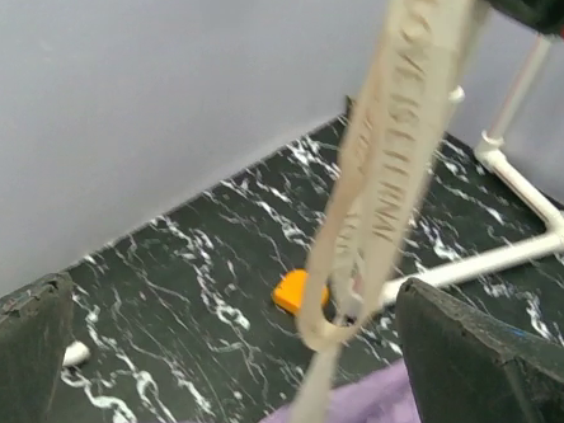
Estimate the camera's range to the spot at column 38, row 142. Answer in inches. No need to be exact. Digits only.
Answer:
21
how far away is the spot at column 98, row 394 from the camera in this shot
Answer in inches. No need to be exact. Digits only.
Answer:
22
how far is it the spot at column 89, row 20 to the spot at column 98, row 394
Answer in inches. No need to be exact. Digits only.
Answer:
15
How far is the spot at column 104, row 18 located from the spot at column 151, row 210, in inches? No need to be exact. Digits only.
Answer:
11
